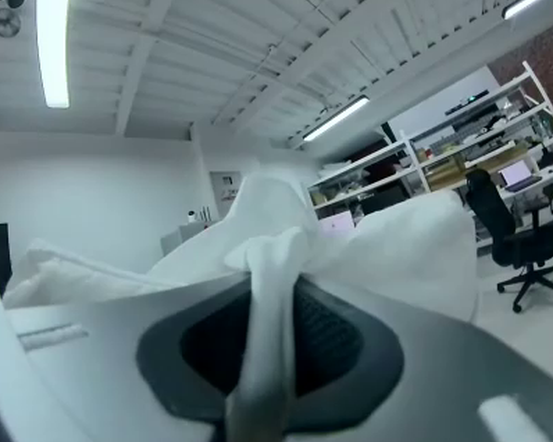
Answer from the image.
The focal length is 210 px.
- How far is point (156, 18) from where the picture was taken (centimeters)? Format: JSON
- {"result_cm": 109.0}
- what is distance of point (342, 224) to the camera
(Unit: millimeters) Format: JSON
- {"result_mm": 2484}
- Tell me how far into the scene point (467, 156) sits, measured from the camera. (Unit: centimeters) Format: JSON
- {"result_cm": 167.7}
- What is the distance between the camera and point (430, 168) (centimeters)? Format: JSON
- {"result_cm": 198.8}
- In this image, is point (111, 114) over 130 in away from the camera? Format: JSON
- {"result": false}
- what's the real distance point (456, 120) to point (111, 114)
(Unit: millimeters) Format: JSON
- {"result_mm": 4247}
